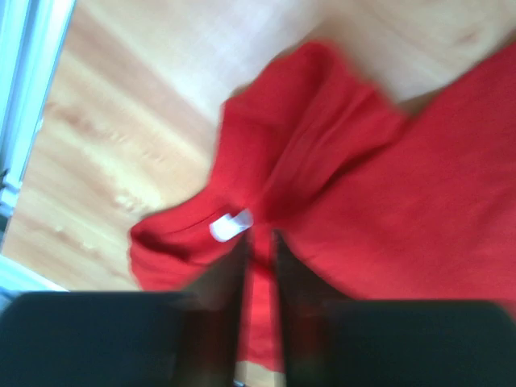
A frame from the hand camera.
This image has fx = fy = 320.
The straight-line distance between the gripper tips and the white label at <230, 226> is 51 mm.
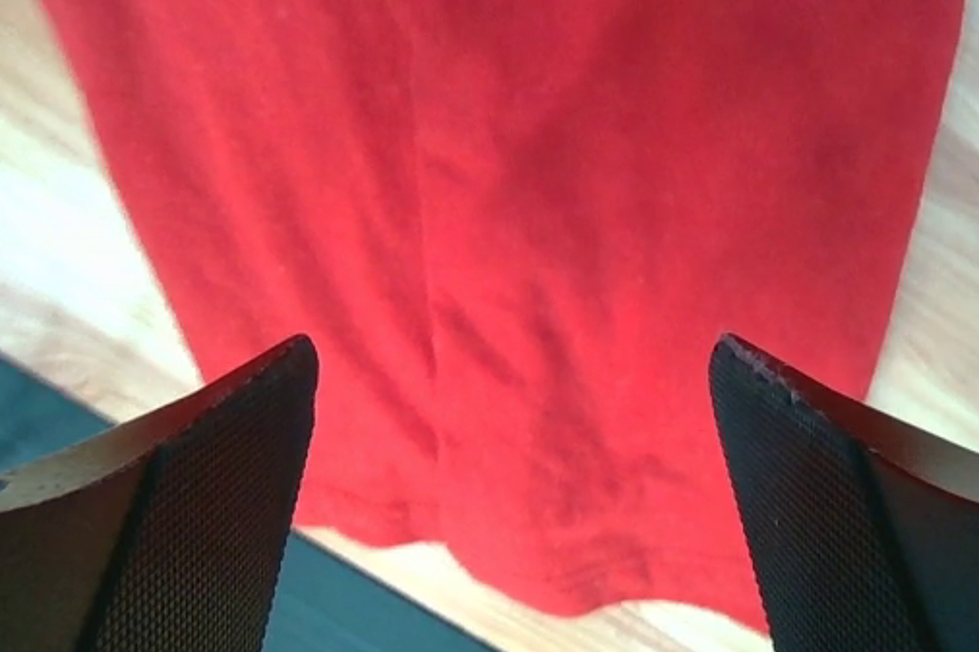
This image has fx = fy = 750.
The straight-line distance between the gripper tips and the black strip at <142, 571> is 79 mm.
